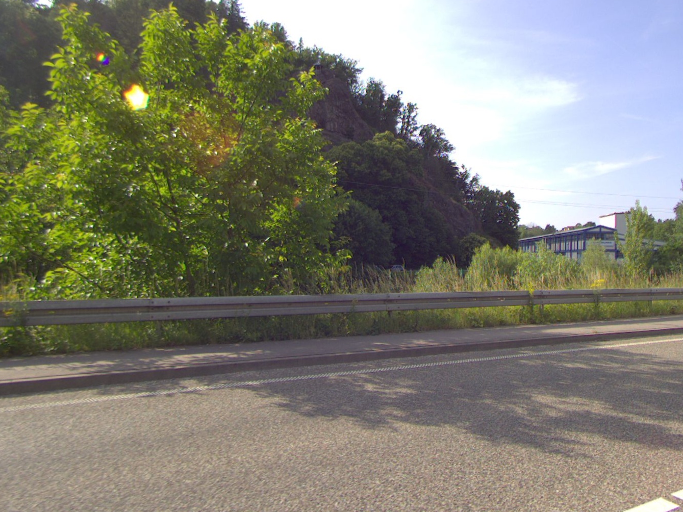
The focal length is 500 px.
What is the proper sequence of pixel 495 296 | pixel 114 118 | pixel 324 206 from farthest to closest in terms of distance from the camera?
pixel 495 296 → pixel 324 206 → pixel 114 118

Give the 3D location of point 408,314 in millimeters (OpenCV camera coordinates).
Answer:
(1280, 1061, 9444)

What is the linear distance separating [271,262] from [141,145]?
139 inches

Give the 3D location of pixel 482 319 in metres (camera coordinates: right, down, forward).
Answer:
(2.86, 1.24, 10.00)

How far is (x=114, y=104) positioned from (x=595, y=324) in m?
8.93

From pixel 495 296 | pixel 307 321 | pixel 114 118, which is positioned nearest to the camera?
pixel 114 118

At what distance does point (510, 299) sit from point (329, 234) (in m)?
4.27

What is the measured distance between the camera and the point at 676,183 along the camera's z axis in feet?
153

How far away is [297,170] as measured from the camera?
29.6ft

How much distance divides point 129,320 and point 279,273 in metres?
3.66

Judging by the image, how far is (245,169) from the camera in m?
8.55

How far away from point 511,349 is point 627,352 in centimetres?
173

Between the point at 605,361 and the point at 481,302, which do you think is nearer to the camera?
the point at 605,361

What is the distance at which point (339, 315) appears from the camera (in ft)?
29.4

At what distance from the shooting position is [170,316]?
766cm

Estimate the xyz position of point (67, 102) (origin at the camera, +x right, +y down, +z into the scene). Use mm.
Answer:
(-3946, -2135, 7515)

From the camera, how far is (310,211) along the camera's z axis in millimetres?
9387

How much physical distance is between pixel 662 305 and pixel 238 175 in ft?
36.9

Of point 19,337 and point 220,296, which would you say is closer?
point 19,337

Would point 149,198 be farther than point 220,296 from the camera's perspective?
Yes

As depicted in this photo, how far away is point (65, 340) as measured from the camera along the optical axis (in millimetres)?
6682

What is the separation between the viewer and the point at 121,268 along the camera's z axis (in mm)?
8051

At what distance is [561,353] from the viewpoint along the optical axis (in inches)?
282
